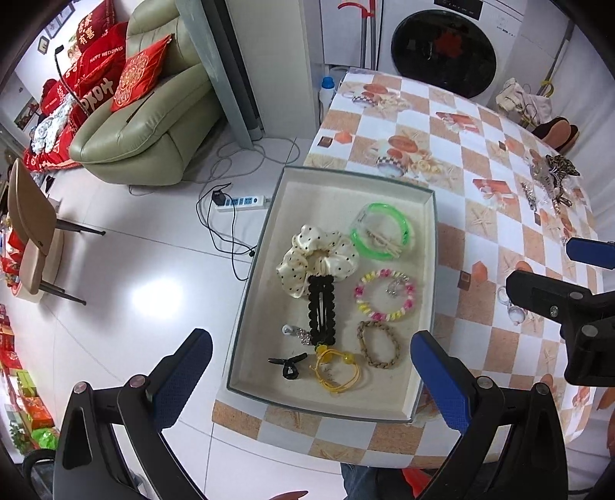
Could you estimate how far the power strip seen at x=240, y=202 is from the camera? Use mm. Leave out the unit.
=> 975
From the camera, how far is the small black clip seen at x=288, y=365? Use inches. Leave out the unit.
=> 9.6
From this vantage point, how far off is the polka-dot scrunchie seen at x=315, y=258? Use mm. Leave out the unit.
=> 276
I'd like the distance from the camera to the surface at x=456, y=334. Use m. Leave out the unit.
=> 0.258
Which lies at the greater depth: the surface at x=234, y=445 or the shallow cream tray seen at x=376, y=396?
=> surface at x=234, y=445
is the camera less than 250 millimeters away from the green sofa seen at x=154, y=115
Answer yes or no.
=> No.
